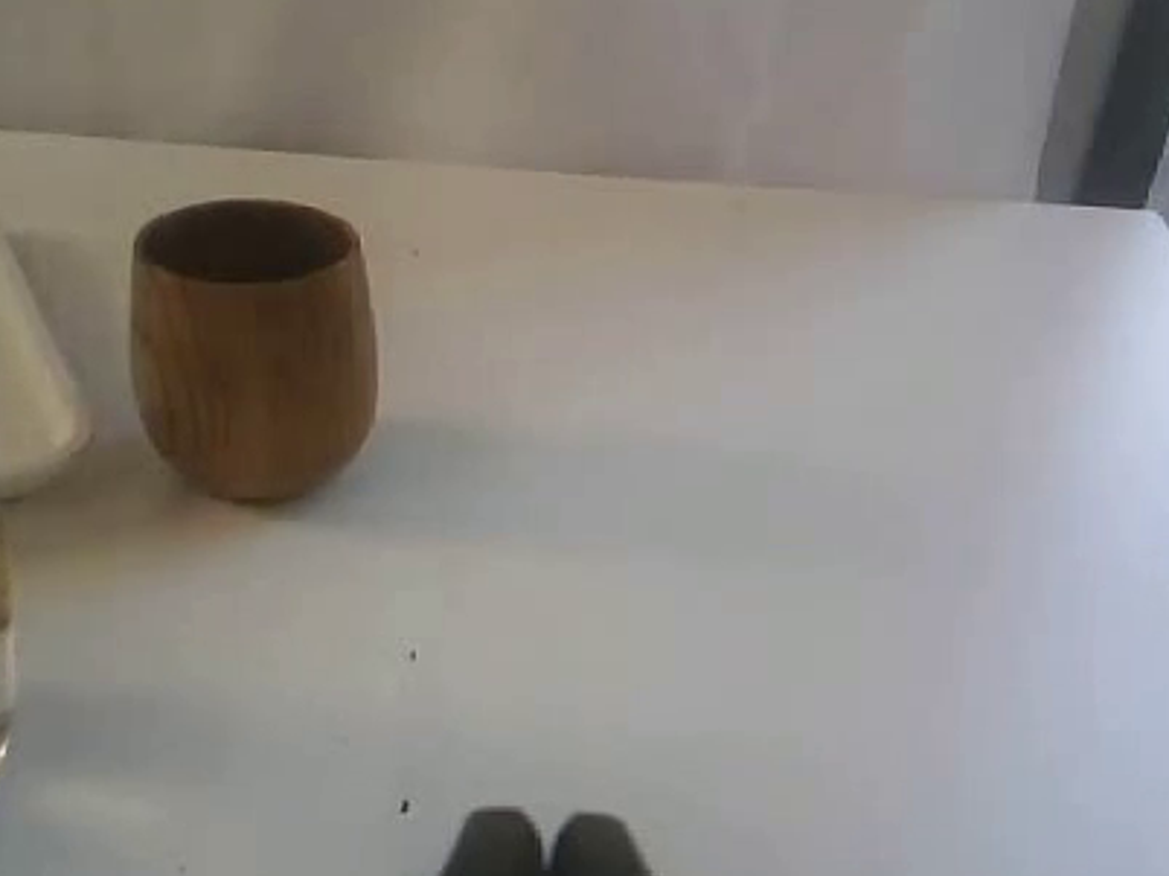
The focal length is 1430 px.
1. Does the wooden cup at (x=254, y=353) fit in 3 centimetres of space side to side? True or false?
False.
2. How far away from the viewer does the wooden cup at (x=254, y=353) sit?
42.0 centimetres.
